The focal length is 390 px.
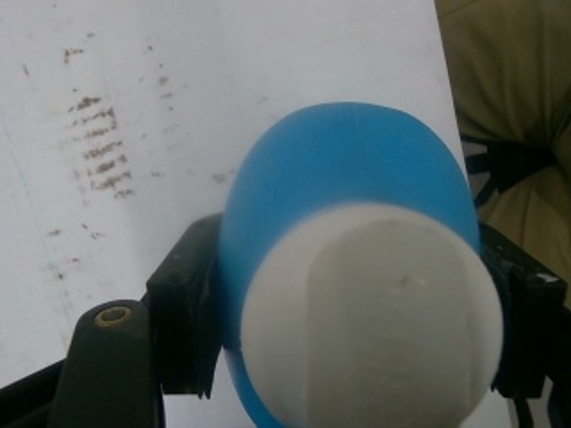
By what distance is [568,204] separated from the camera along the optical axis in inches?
15.00

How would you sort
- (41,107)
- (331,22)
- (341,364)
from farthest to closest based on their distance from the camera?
1. (41,107)
2. (331,22)
3. (341,364)

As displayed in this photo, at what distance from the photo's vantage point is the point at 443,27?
0.36 metres

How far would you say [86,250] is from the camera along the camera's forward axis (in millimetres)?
280

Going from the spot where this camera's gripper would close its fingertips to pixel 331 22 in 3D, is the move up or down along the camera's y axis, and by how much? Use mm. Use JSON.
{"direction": "up", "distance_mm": 133}

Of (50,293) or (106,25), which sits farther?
(50,293)

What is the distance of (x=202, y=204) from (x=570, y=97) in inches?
14.20

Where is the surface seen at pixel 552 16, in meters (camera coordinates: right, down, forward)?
(0.238, -0.176, 0.335)

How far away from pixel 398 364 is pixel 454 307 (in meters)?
0.01

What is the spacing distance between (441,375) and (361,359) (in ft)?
0.04

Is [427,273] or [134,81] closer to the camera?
[427,273]

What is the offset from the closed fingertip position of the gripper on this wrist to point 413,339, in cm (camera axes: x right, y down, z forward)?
(0.6, 1.2, -5.3)

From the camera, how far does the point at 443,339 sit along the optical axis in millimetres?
60

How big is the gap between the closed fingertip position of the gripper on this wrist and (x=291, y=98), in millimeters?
168

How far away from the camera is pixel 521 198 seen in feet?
1.39

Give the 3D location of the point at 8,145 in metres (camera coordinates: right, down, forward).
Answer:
(-0.194, -0.048, 0.276)

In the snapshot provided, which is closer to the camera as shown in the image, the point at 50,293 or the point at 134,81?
the point at 134,81

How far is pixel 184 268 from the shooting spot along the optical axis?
7.9 centimetres

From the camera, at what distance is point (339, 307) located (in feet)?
0.20

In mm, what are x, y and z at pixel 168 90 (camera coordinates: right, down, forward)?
(-79, -84, 264)

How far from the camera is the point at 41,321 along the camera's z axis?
0.29 metres

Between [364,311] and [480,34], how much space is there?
0.39m

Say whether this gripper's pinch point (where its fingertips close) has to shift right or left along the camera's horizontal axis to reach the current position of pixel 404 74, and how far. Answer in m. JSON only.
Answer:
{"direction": "right", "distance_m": 0.065}

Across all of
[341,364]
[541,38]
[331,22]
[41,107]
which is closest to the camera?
[341,364]

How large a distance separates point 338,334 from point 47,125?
0.29m

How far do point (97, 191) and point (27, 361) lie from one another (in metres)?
0.14

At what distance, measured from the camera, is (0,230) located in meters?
0.28
